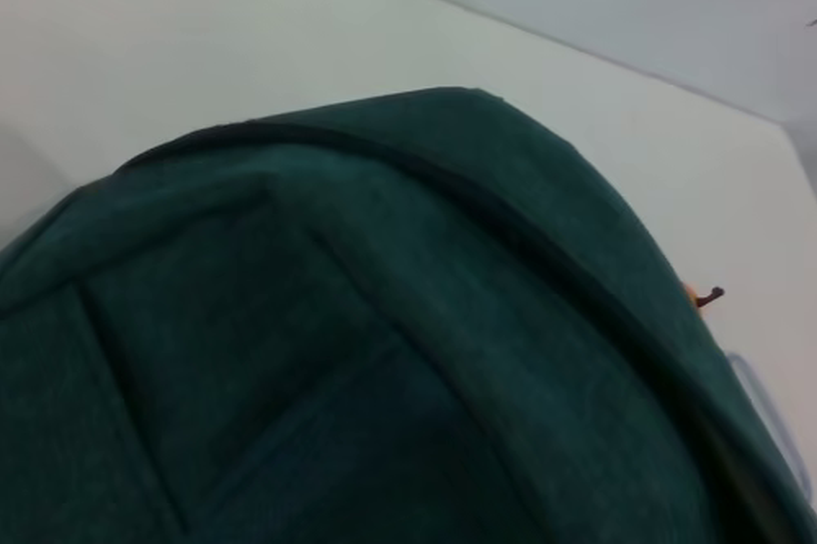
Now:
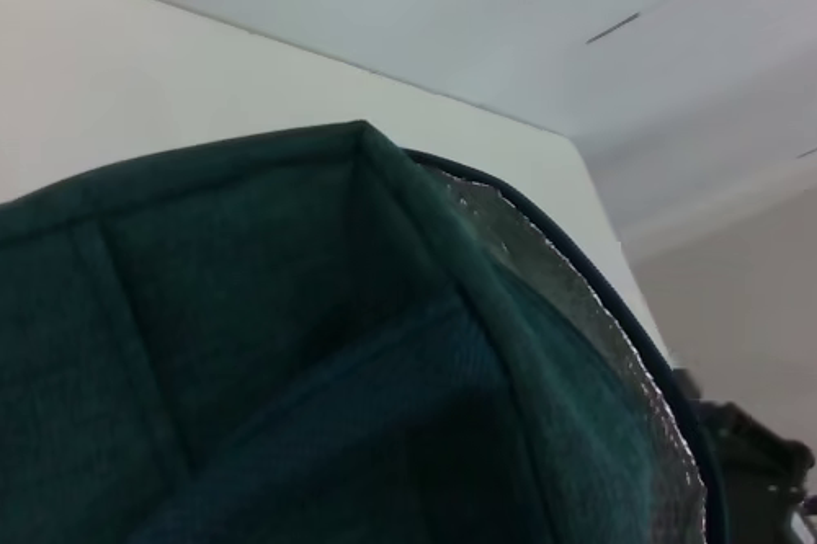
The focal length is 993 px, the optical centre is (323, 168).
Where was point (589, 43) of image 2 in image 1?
[809, 25]
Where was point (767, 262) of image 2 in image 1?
out of view
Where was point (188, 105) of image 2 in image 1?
[409, 76]
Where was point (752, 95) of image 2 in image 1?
out of view
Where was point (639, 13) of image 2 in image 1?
out of view
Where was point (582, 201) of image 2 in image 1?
[791, 191]
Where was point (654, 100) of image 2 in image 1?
out of view
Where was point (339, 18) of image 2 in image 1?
out of view
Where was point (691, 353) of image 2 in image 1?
out of view
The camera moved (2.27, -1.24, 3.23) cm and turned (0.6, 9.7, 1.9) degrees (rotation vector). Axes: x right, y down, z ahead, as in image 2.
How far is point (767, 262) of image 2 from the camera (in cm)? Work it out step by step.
Same point in image 1: out of view, so can't triangulate
Depth by eye ~ 150.5 cm
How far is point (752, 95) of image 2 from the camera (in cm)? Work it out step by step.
Same point in image 1: out of view, so can't triangulate
Depth by eye ~ 98.6 cm
